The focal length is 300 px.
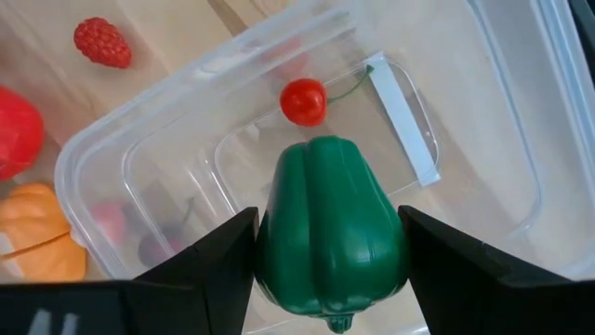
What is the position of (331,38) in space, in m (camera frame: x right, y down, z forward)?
(0.016, -0.074, 0.172)

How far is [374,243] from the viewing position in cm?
7.9

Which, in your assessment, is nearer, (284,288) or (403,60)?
(284,288)

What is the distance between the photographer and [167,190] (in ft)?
0.655

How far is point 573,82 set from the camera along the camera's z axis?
0.167 m

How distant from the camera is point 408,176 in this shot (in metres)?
0.189

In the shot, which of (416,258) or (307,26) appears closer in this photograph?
(416,258)

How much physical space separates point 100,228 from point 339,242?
7.91 inches

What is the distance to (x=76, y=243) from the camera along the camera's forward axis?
0.659ft

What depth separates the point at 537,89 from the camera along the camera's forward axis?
0.172 metres

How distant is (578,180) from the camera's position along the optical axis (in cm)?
18.3

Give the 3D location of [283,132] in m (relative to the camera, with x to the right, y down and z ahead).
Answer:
(-0.012, -0.022, 0.187)

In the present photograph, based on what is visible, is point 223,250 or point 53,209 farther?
point 53,209

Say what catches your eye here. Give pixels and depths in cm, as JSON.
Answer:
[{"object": "red cherry", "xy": [304, 100], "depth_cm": 15.6}, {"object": "green toy pepper", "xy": [331, 236], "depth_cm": 7.9}, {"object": "raspberry", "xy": [102, 42], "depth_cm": 16.2}, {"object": "tupperware", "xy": [483, 140], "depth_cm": 18.1}]

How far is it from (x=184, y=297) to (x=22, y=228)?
0.643 ft

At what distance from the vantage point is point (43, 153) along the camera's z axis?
199mm

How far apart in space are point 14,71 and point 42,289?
226mm

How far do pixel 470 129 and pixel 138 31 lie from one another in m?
0.207
